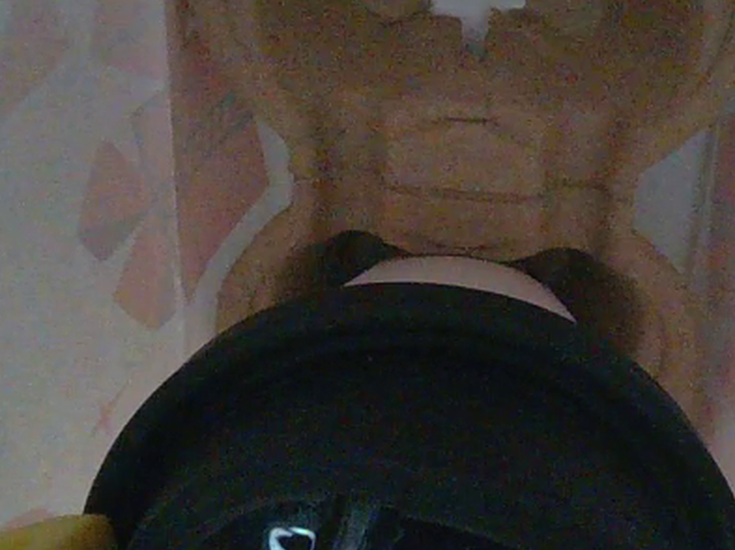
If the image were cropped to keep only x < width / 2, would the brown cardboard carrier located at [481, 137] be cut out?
yes
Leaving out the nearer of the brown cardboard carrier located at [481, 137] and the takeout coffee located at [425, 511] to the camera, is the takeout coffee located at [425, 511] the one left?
no
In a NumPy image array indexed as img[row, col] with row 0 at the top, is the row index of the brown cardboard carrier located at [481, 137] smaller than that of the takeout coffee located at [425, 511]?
yes
